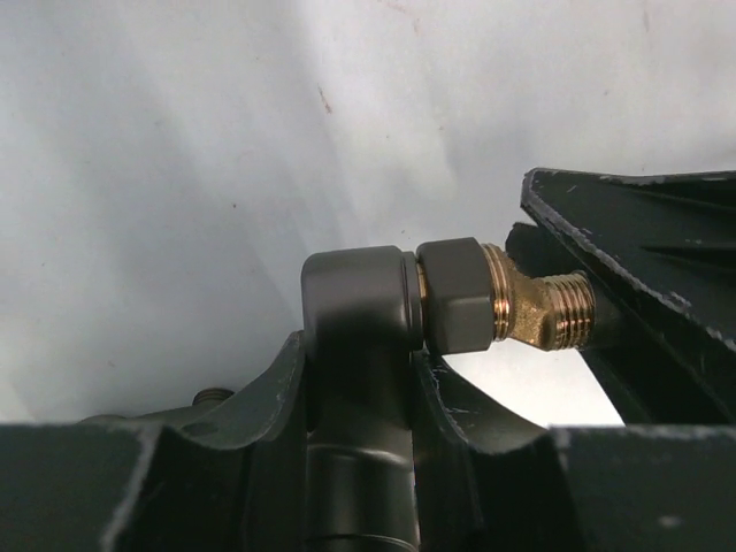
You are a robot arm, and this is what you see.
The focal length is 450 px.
Q: Which is the more distant of the forked fitting near column 358, row 312 and pixel column 405, row 140?
A: pixel column 405, row 140
Q: How far is pixel column 405, row 140 to the forked fitting near column 358, row 312?
A: 8.6 centimeters
Q: Is it pixel column 378, row 309 or pixel column 581, row 416 that's farther from the camera?
A: pixel column 581, row 416
Q: With pixel column 331, row 324 as zero, what's the depth of pixel column 176, row 173?
A: 4.3 centimeters
Q: distance from pixel column 176, row 173 to the brass elbow near column 535, row 312?
A: 12.2 centimeters
